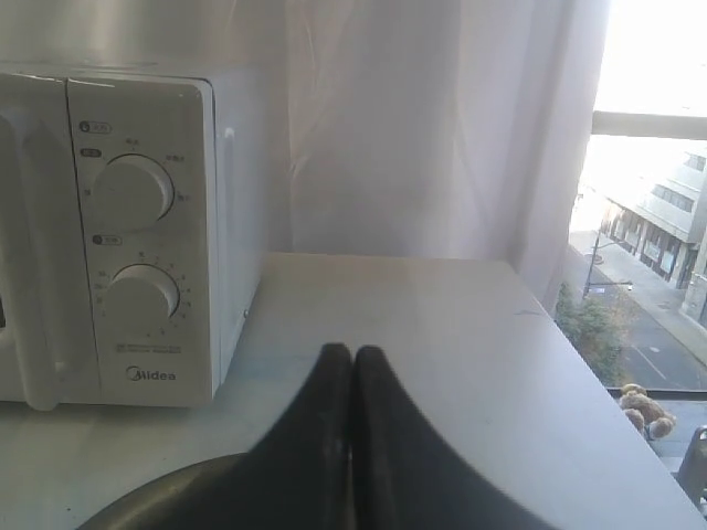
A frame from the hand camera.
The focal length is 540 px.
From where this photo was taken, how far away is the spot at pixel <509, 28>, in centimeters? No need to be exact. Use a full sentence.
The distance from the camera to the spot at pixel <509, 28> is 71 cm.

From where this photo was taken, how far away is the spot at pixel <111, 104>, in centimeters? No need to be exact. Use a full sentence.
The distance from the camera to the spot at pixel <111, 104> is 33 cm.

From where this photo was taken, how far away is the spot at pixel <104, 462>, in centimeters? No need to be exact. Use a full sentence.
The distance from the camera to the spot at pixel <104, 462> is 37 cm.

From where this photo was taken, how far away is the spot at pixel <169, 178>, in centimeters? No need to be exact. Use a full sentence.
The distance from the camera to the spot at pixel <169, 178> is 34 cm.

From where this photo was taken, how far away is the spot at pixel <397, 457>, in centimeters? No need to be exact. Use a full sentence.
The distance from the camera to the spot at pixel <397, 457> is 8 cm.

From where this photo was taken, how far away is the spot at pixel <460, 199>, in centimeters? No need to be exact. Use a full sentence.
The distance from the camera to the spot at pixel <460, 199> is 79 cm.

